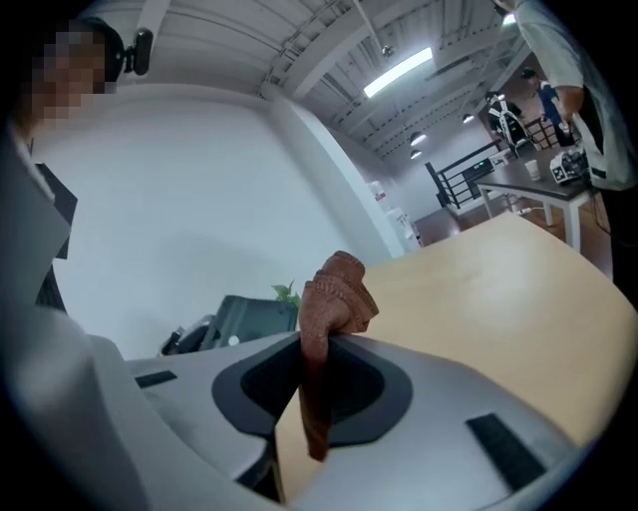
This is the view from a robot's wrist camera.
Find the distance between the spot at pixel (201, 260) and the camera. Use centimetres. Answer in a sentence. From where the picture was taken, the spot at pixel (201, 260) is about 53.2 cm away.
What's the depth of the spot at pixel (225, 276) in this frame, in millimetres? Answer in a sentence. In camera coordinates, the spot at pixel (225, 276) has a depth of 578 mm.
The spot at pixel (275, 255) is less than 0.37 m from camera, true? no
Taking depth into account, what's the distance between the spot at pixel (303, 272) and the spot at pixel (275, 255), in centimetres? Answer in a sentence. The 3D distance between the spot at pixel (303, 272) and the spot at pixel (275, 255) comes to 19.3 cm.
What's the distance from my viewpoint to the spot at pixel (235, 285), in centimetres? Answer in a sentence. The spot at pixel (235, 285) lies at roughly 59.4 cm from the camera.
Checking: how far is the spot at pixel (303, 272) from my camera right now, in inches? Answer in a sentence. The distance from the camera to the spot at pixel (303, 272) is 34.3 in.
